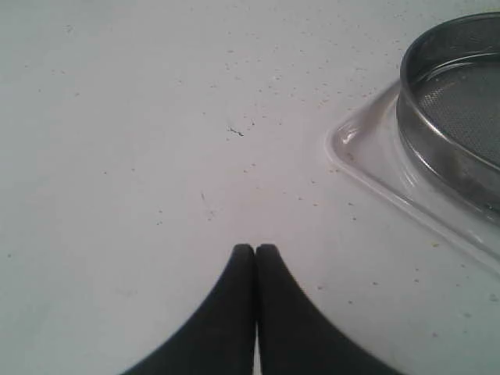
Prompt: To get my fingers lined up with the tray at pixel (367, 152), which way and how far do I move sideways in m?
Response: right by 0.090

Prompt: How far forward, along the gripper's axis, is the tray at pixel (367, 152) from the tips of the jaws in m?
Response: 0.181

